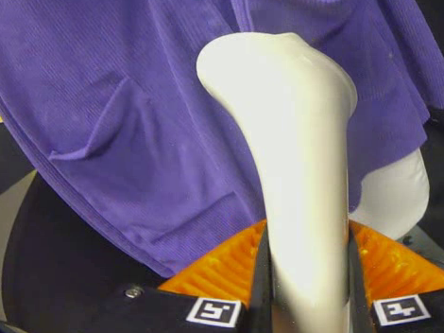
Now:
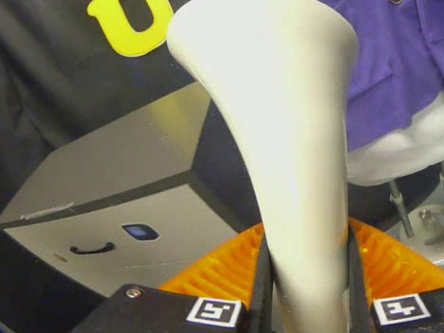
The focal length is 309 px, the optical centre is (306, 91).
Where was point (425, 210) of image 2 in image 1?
hidden
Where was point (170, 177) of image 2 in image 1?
out of view
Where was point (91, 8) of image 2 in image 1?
out of view
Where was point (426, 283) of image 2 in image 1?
on the gripper
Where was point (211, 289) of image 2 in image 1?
on the gripper
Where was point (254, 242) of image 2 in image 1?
on the gripper
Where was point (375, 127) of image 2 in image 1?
hidden
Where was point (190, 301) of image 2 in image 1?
on the gripper
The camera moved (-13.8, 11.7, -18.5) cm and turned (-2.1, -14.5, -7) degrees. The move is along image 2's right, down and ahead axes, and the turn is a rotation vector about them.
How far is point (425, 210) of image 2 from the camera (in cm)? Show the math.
Match in image 1: hidden, so can't triangulate
Estimated depth ~ 90.3 cm
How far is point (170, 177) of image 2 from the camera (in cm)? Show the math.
Match in image 1: out of view, so can't triangulate
Estimated depth ~ 27.0 cm
